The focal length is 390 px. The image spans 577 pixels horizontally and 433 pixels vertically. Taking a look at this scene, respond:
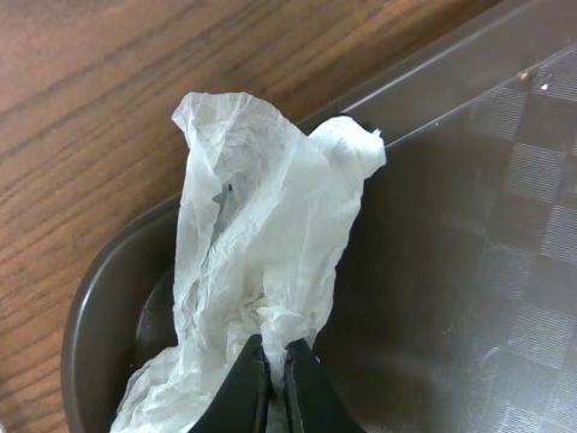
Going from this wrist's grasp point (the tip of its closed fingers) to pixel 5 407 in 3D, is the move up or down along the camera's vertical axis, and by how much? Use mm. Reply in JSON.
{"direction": "down", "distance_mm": 37}

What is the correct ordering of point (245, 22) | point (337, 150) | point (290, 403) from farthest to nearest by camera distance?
point (245, 22) > point (337, 150) > point (290, 403)

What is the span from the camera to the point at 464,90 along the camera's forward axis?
0.11 metres

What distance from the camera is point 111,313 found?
11.7 centimetres

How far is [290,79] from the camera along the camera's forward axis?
121mm

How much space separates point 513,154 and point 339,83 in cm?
5.1

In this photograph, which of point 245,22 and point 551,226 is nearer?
point 551,226

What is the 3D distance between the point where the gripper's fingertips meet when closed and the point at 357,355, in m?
0.03

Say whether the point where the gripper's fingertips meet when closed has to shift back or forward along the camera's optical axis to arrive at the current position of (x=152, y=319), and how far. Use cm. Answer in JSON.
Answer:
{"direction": "forward", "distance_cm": 2.7}

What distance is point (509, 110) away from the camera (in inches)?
4.11

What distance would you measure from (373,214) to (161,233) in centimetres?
6.2

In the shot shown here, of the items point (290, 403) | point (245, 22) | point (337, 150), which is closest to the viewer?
point (290, 403)

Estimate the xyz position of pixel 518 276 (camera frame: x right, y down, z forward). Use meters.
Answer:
(0.059, 0.015, 0.103)

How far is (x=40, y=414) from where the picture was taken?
13.5 centimetres

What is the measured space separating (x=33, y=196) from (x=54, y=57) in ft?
0.17

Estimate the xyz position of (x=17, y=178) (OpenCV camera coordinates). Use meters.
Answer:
(-0.103, -0.014, 0.143)

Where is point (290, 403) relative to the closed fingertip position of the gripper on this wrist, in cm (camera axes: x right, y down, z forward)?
(0.5, 0.0, -2.5)

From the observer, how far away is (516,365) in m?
0.10

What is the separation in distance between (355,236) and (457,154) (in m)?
0.04

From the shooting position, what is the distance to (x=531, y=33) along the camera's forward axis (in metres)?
0.10

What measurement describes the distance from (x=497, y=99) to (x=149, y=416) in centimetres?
12.2

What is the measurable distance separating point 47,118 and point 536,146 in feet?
0.52

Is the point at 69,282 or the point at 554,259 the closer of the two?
the point at 554,259

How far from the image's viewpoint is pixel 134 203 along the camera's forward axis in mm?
131

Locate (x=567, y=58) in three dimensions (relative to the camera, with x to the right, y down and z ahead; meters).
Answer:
(0.071, -0.040, 0.102)

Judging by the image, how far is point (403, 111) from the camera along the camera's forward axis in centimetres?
10.8

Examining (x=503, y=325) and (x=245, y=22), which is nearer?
(x=503, y=325)
